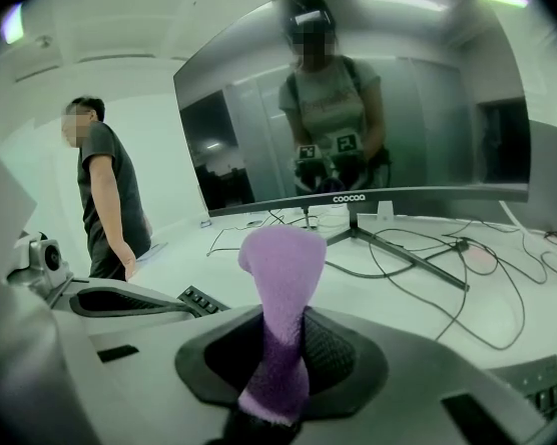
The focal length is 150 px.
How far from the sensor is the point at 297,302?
90 millimetres

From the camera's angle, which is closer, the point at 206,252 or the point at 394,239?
the point at 394,239

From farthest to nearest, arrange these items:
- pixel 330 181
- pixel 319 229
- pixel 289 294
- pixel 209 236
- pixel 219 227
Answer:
pixel 219 227
pixel 209 236
pixel 319 229
pixel 330 181
pixel 289 294

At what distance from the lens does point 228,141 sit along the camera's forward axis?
24.7 centimetres

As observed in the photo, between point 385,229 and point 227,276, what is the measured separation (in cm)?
35.2

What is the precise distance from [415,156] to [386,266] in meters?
0.16

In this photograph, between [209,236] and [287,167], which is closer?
[287,167]

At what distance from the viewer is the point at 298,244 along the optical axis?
0.11 meters

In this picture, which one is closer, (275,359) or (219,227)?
(275,359)

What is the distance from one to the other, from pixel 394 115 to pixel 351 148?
6.9 centimetres

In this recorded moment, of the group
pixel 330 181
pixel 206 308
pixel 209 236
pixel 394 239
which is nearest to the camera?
pixel 206 308

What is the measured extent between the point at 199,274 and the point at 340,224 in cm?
36.9

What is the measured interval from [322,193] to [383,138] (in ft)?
0.36

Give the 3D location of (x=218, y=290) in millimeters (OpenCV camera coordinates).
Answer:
(-104, 117, 239)

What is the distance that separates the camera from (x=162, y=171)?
1271 millimetres

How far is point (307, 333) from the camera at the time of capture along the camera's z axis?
0.08 metres

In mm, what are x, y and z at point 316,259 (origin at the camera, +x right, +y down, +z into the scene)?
(28, 27, 107)

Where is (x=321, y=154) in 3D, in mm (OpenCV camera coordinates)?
(57, -94, 194)

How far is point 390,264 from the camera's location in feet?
0.63

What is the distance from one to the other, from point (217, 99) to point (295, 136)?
0.540ft

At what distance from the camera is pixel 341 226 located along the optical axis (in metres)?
0.37

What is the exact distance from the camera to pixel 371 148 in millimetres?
163

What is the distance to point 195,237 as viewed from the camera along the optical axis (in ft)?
1.99
